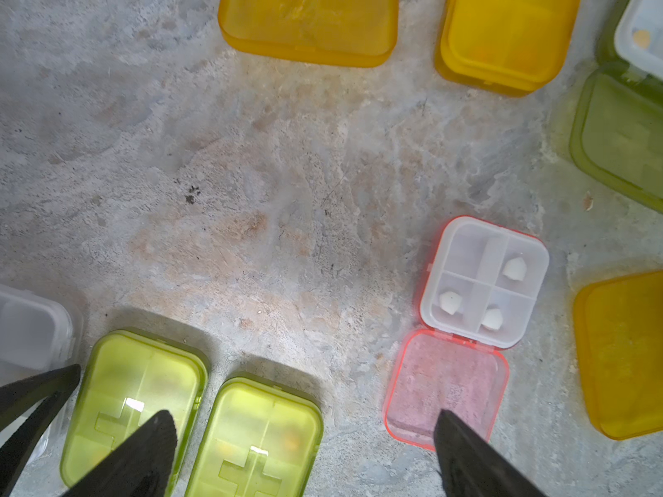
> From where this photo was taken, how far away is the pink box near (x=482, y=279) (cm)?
approximately 19.1 cm
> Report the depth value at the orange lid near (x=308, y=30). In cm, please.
approximately 16.7 cm
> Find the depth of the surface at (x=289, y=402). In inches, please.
approximately 6.6 in
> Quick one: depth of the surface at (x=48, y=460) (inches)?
approximately 6.4 in
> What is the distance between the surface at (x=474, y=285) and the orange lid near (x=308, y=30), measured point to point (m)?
approximately 0.176 m
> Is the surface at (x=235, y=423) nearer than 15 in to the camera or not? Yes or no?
yes
